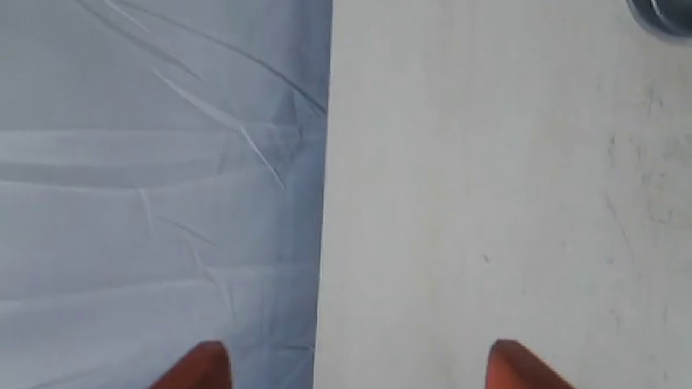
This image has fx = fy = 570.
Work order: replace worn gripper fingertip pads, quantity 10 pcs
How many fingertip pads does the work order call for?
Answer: 10 pcs
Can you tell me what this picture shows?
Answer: It's a close view of a scuffed, pale flat surface beside wrinkled grey-blue fabric, with two blurry reddish gripper tips at the bottom and part of a dark object in the top right corner.
The point seen at x=680, y=7 is the target. How far do I shift sideways and vertically to align in cm? No need to be exact. Write numbers in words.
Answer: fourteen centimetres to the right and seven centimetres up
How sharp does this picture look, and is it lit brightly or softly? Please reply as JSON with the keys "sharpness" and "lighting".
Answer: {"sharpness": "somewhat soft, with blurry gripper tips", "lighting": "soft and fairly even"}
distance camera the point seen at x=680, y=7
Use cm. No need to be exact. Write numbers in words.
Answer: twenty-six centimetres
